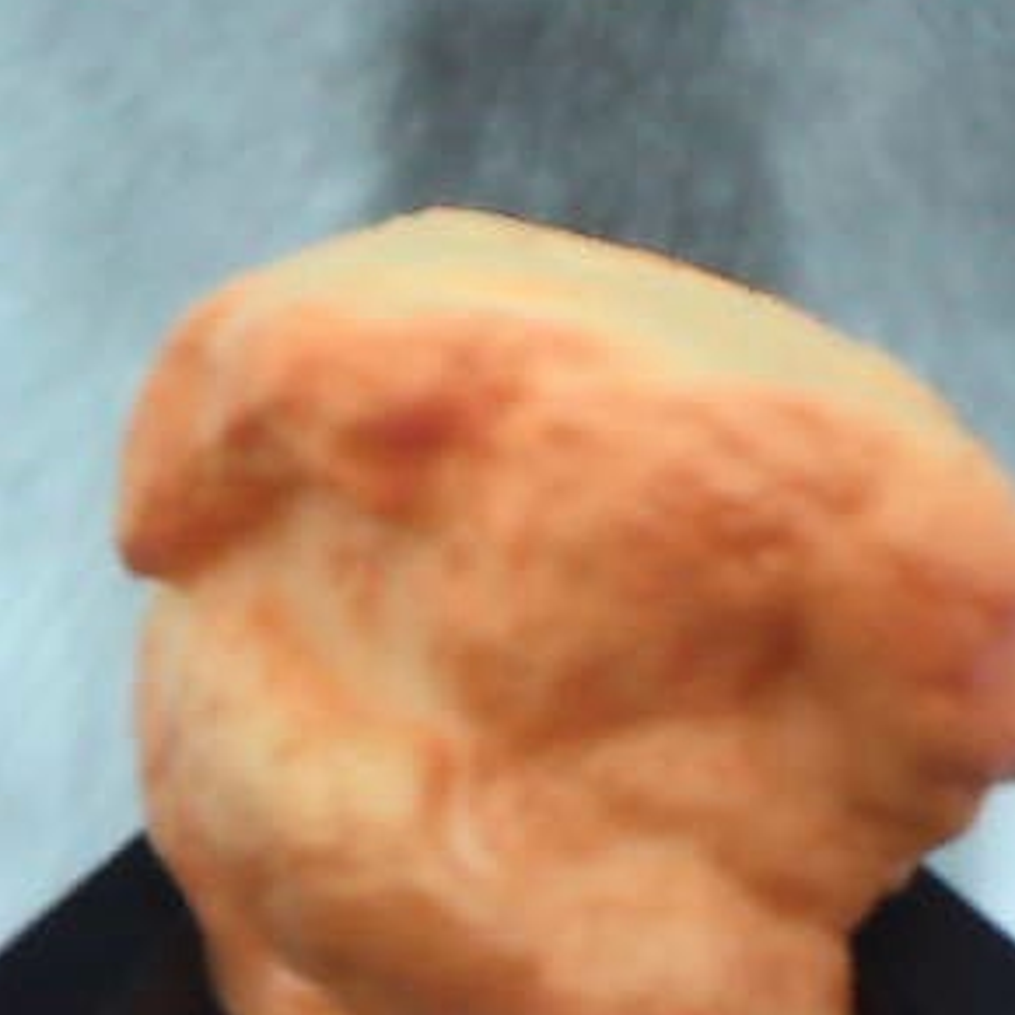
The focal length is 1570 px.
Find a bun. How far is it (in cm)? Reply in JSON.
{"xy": [579, 719], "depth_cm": 7.7}
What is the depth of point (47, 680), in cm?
14.8
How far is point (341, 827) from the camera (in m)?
0.07
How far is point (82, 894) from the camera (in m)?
0.09
